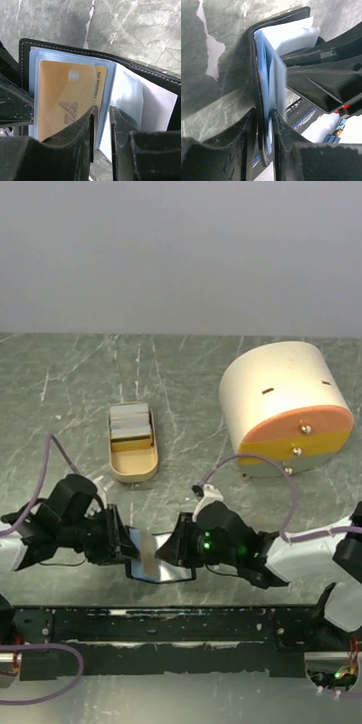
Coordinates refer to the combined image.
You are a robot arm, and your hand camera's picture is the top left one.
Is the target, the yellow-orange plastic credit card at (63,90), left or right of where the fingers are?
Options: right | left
left
